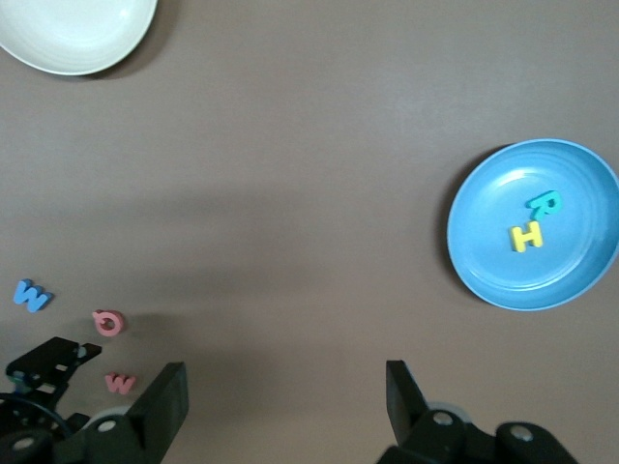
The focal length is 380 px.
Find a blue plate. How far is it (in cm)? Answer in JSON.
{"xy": [534, 222], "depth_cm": 42.9}
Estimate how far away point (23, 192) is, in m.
0.44
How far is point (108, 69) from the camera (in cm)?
41.2
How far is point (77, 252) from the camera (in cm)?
45.7
